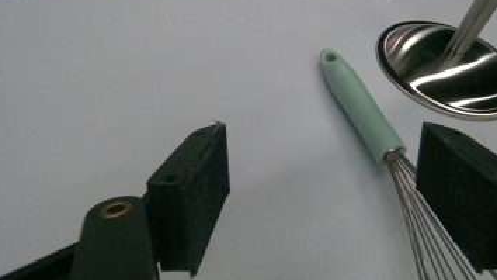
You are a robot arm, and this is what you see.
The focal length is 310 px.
(1) Let me know whether the mint-green handle near [360, 106] exceeds 60 millimetres in width.
Solution: Nope
(2) How far into the scene is the mint-green handle near [360, 106], counting from the camera? No need to be exact.
Solution: Approximately 228 millimetres
